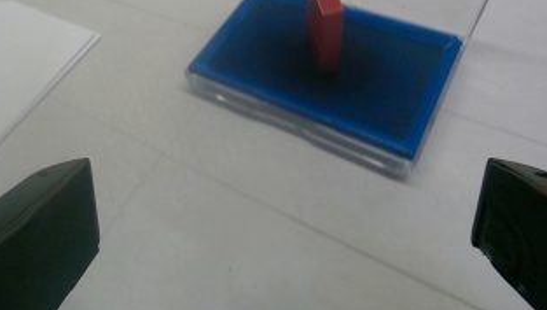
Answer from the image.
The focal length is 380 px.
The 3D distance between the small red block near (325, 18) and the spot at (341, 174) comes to 77 mm.
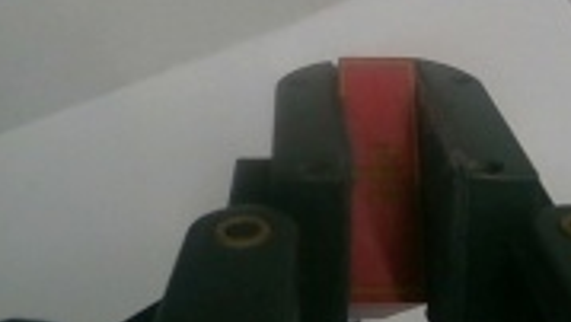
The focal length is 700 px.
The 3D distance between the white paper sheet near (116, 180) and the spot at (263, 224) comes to 92 mm.
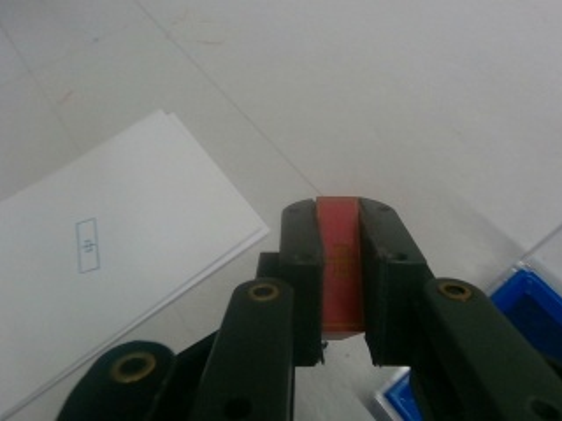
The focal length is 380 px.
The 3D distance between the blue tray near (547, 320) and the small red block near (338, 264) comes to 113 mm.
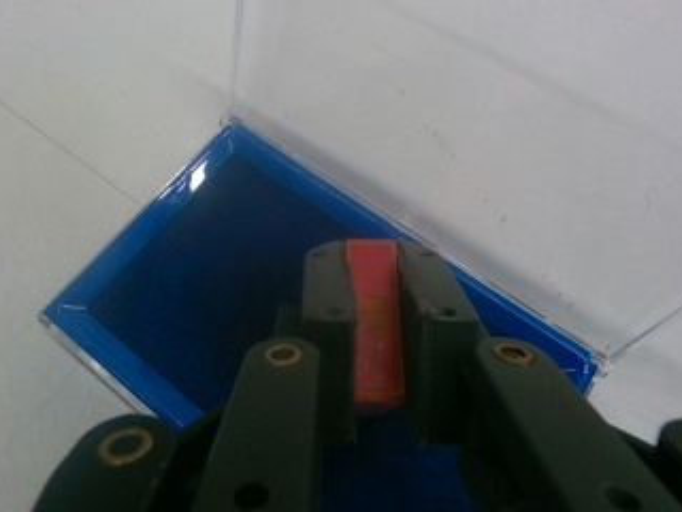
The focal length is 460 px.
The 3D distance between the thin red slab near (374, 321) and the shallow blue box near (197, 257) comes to 66 mm.
